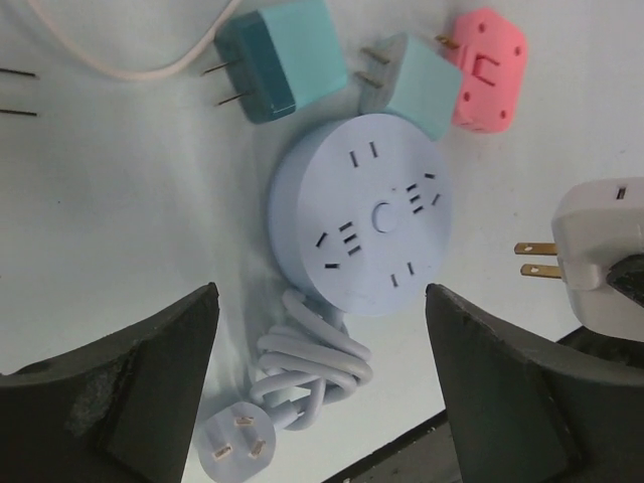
If someone said the pink plug at (486, 45) is farther from the camera than the white plug at (598, 221), would they be right or wrong?
right
Reading the image line by line, starting at the top like a page of text, which of the pink plug at (486, 45) or the white plug at (598, 221) comes later?
the white plug
If the camera may only move in a straight line, which of the pink plug at (486, 45) or the white plug at (598, 221) is the longer trip to bump?
the pink plug
Is a leftward sweep from the image centre the one that risks meeting the pink plug at (486, 45)?
no
